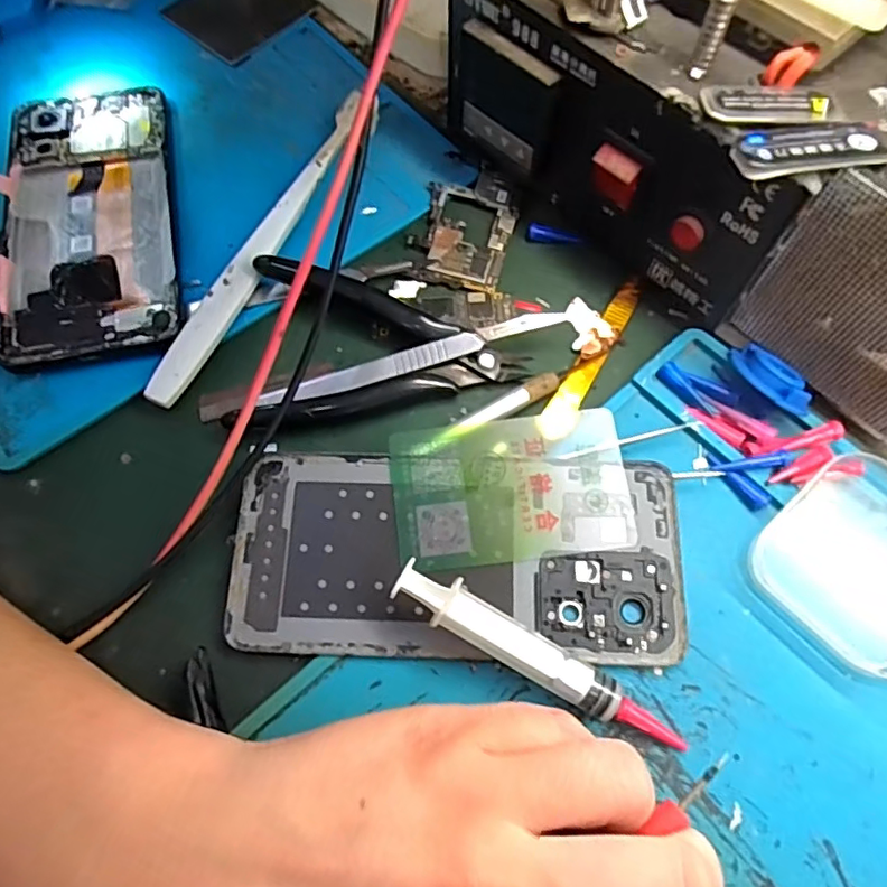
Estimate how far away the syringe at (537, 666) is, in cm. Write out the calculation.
Endpoints: (405, 564), (679, 751)
Real span ≈ 10.7 cm
Apparent span = √((679 - 405)² + (751 - 564)²) = 332 px
Focal length ≈ 640 px
Distance from the camera = focal length × real span / apparent span = 640 × 10.7 / 332 = 20.6 cm
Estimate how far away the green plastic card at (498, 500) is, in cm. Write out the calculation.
Endpoints: (394, 506), (626, 477)
Real span ≈ 8.7 cm
Apparent span = √((626 - 394)² + (506 - 477)²) = 234 px
Distance from the camera = focal length × real span / apparent span = 640 × 8.7 / 234 = 23.8 cm
